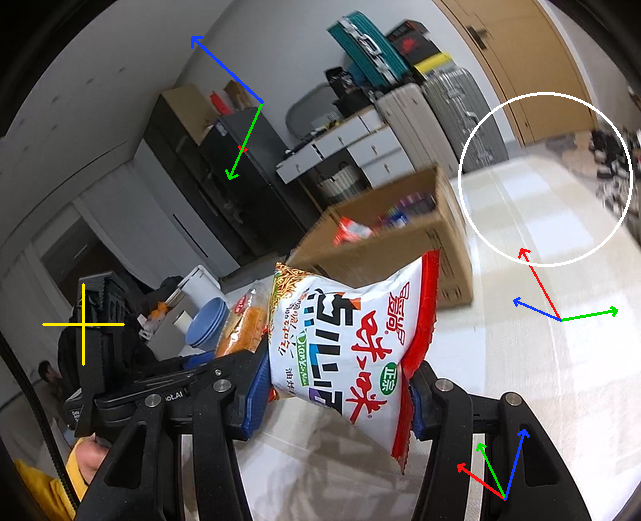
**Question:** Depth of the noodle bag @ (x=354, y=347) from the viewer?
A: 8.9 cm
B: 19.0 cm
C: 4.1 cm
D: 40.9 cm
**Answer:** A

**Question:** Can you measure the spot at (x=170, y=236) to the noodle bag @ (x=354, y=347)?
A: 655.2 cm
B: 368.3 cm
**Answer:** B

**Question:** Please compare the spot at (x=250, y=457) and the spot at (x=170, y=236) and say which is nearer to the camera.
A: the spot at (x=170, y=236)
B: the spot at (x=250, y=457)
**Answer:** B

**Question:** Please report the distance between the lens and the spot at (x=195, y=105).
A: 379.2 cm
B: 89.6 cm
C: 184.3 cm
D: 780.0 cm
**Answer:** C

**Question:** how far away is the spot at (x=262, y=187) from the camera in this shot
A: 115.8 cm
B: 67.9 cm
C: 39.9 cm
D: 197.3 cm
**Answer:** D

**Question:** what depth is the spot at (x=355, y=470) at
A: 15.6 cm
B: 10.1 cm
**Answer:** A

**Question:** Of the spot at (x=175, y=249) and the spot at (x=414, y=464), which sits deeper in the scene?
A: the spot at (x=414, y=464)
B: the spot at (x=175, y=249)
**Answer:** B

